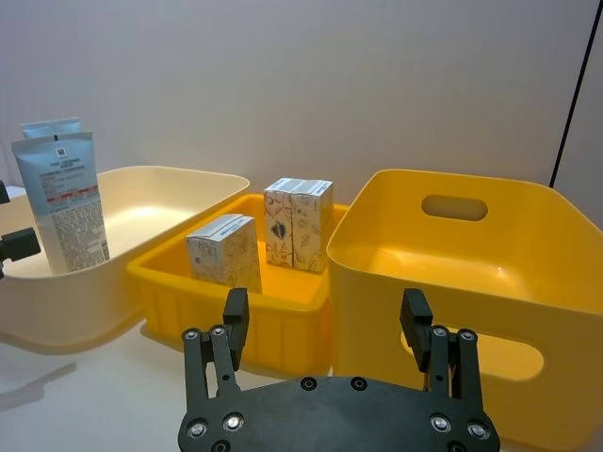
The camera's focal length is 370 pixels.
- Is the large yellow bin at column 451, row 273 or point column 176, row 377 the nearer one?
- point column 176, row 377
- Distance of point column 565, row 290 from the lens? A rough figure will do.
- about 13 in
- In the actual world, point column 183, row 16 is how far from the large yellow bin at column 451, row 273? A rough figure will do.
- about 20 in
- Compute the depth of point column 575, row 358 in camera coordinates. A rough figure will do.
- about 8 in
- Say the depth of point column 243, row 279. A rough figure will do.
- about 13 in
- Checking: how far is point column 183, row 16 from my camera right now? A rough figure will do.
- about 21 in
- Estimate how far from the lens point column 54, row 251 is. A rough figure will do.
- about 13 in
